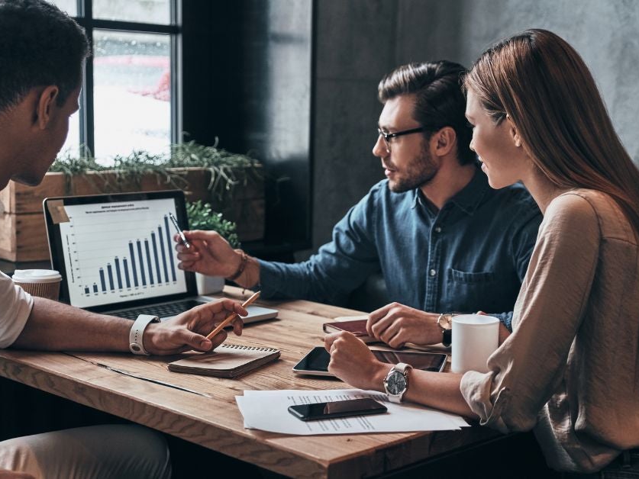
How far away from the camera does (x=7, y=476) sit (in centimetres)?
146

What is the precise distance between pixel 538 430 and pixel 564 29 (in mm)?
1988

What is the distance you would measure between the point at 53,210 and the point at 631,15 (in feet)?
6.65

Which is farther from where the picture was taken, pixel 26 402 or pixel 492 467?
pixel 26 402

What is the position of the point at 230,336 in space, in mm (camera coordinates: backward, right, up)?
(-2213, -216, -236)

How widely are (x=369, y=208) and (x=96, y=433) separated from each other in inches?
44.3

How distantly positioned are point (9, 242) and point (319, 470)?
5.56 feet

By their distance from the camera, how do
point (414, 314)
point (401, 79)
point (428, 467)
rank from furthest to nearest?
point (401, 79), point (414, 314), point (428, 467)

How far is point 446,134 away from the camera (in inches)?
103

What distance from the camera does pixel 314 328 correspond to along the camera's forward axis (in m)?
2.30

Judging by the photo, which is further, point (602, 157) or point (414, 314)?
point (414, 314)

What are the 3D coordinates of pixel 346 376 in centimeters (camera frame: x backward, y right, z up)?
(-176, 5, -27)

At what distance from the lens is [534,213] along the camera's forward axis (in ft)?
8.03

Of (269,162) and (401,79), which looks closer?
(401,79)

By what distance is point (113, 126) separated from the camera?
349 cm

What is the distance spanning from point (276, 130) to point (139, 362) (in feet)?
6.08

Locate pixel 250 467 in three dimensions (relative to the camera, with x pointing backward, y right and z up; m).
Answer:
(-2.57, -0.20, -0.64)

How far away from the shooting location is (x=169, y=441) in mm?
2509

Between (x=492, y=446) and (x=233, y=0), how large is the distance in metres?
2.42

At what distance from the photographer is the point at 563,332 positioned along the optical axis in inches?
61.1

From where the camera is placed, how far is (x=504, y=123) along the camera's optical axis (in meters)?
1.80

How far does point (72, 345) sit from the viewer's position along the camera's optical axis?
202 cm

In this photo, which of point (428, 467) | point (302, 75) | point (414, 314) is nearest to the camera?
point (428, 467)
